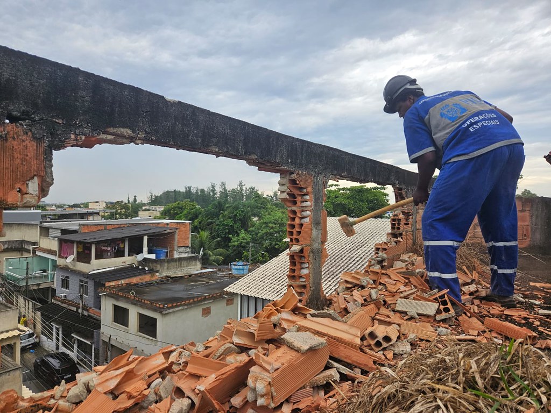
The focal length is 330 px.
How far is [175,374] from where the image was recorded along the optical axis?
8.49ft

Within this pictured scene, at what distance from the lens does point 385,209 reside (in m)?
4.16

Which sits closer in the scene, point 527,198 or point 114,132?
point 114,132

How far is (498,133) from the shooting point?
9.52 feet

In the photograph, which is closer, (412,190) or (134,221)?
(412,190)

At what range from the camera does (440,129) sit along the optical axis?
3.05 m

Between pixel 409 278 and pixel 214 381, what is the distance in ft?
8.87

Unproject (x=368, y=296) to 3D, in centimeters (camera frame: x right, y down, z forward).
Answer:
(101, 98, 361)

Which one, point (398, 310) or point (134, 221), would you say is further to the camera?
point (134, 221)

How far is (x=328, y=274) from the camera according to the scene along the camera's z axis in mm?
8148

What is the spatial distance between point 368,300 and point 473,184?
5.02 ft

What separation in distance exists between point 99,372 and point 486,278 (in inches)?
215

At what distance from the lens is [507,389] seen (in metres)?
1.24

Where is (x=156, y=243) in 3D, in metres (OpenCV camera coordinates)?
(-6.06, 1.88, 16.95)

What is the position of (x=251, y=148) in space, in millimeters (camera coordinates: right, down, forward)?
(-288, -686, 3900)

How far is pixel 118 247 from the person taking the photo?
47.9ft

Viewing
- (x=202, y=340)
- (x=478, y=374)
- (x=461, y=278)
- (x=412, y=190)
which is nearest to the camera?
(x=478, y=374)

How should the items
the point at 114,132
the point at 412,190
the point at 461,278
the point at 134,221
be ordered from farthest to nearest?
the point at 134,221, the point at 412,190, the point at 461,278, the point at 114,132

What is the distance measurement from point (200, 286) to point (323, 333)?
37.6 feet

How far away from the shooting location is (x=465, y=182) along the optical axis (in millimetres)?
2850

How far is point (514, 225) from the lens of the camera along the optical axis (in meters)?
3.40

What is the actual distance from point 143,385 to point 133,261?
1387cm

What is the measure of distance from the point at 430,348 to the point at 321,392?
2.41ft
